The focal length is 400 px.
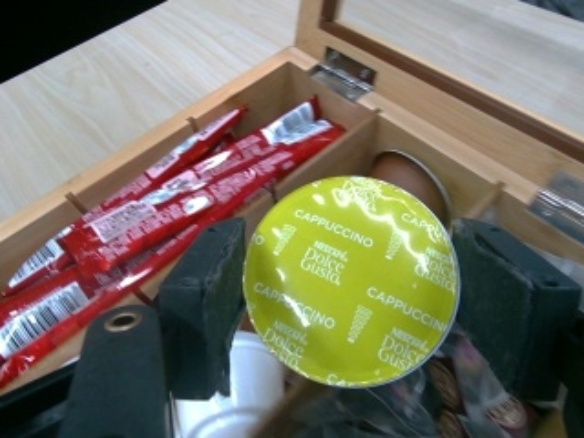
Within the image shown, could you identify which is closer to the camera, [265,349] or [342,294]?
[342,294]

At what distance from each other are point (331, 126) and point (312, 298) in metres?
0.156

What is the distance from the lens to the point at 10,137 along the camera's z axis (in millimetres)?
344

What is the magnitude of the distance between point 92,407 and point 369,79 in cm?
19.7

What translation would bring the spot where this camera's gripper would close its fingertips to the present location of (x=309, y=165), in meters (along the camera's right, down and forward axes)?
(-0.007, -0.031, 0.072)

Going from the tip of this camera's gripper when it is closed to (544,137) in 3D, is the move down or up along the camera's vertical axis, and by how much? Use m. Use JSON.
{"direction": "up", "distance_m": 0.040}

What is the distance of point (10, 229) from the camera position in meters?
0.186

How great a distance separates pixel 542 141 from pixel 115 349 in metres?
0.168

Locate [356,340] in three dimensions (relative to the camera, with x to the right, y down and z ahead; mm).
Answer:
(13, 24, 78)

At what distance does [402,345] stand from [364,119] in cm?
15.1

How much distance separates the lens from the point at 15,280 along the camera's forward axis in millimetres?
181

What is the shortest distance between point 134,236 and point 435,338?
0.130 metres

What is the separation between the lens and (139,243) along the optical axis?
0.542 ft

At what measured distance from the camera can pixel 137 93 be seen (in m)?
0.356

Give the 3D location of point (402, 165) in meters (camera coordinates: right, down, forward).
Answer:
(0.055, -0.027, 0.195)

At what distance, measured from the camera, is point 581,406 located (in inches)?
2.39

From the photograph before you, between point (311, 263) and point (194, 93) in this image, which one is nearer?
point (311, 263)

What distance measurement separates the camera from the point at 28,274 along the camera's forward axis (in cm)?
18.1

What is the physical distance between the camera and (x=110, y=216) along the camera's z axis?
0.174 metres

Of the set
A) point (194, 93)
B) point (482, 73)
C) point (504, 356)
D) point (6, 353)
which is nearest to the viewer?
point (504, 356)

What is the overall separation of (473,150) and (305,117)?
91mm

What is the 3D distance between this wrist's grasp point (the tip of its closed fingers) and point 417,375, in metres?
0.065

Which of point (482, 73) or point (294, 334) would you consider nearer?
point (294, 334)

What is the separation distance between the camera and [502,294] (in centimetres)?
7.1

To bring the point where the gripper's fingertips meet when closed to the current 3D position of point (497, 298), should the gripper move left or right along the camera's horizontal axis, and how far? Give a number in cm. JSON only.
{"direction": "right", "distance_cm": 2.4}

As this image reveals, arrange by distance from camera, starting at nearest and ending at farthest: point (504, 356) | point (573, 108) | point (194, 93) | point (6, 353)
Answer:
1. point (504, 356)
2. point (6, 353)
3. point (573, 108)
4. point (194, 93)

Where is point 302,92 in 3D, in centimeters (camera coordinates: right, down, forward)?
(0.6, -7.5, 23.5)
